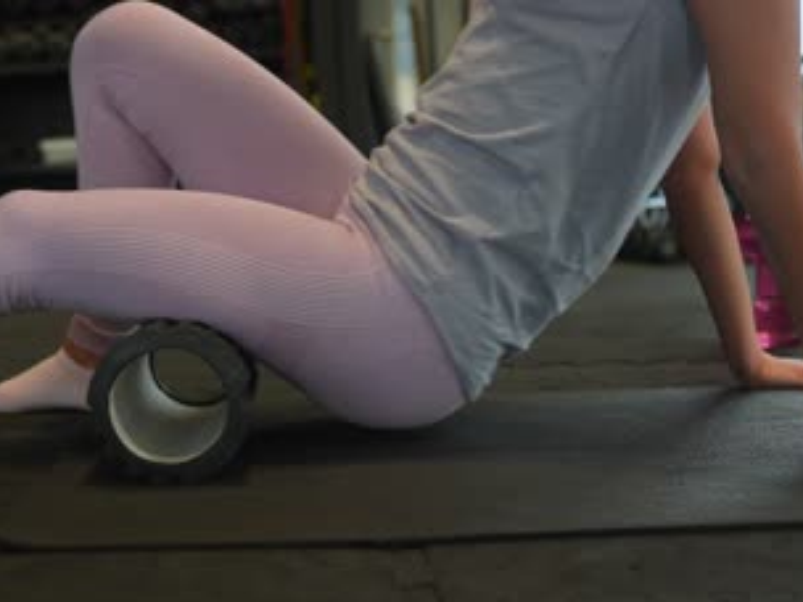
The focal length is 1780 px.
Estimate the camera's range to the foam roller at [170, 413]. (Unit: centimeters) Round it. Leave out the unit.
160
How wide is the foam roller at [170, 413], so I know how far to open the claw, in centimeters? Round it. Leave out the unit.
14
